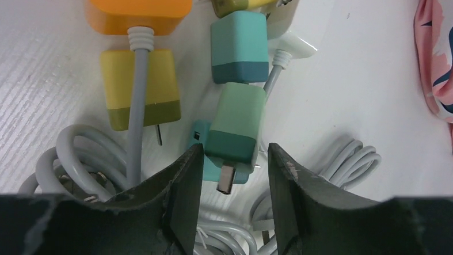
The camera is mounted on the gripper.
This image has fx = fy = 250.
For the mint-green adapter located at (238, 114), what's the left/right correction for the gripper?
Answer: 2 mm to the right
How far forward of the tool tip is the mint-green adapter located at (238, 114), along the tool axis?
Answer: 10 mm
